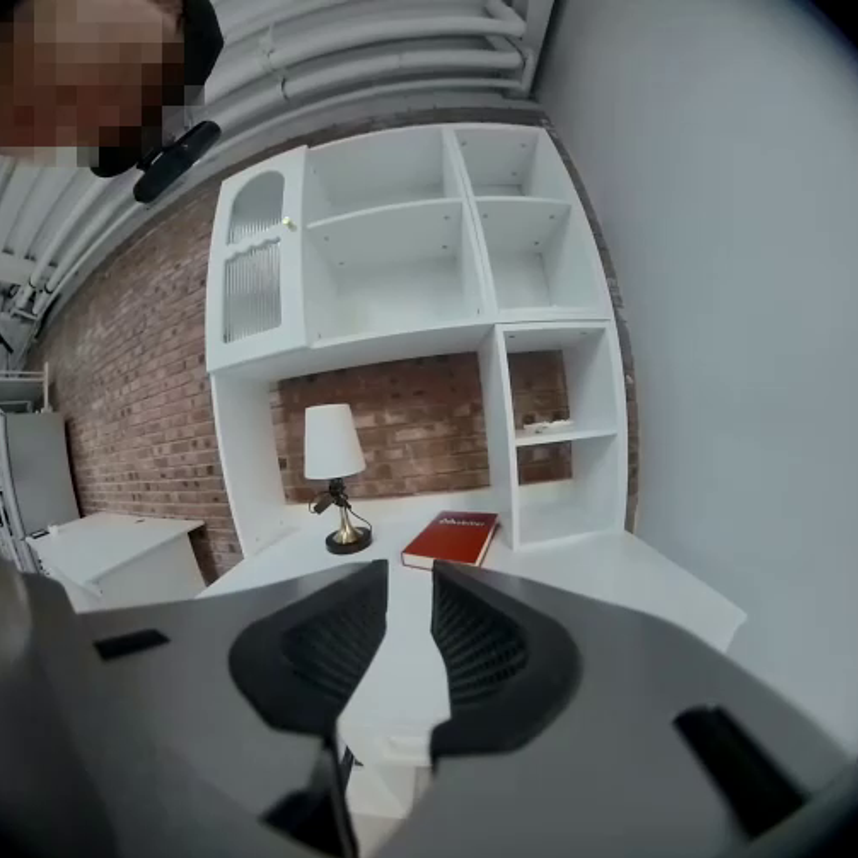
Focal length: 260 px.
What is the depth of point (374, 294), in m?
0.756
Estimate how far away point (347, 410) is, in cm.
64.4
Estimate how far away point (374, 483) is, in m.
0.878
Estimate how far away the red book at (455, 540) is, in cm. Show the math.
Actual size ≈ 18.6 cm
Edge pixels: (411, 540), (490, 540)
Apparent size = 490 - 411 = 79 px
Depth = focal length × actual size / apparent size = 260 × 18.6 / 79 = 61.2 cm
